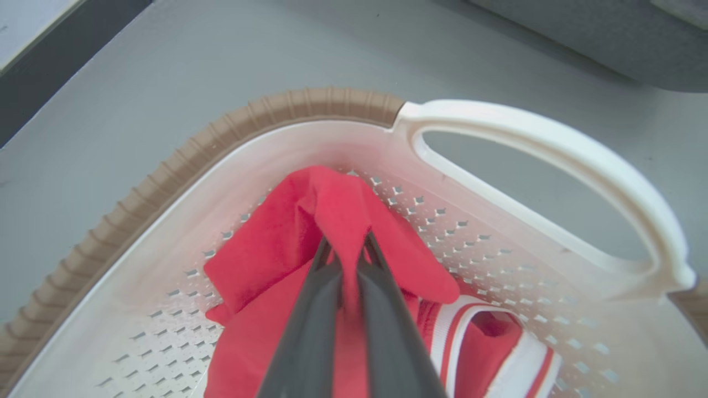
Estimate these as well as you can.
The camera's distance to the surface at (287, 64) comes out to 11.8 inches.
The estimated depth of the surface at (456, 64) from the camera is 11.0 inches.
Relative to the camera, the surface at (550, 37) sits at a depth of 9.4 inches.
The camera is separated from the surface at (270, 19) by 12.5 inches.
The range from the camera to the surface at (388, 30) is 11.7 inches.
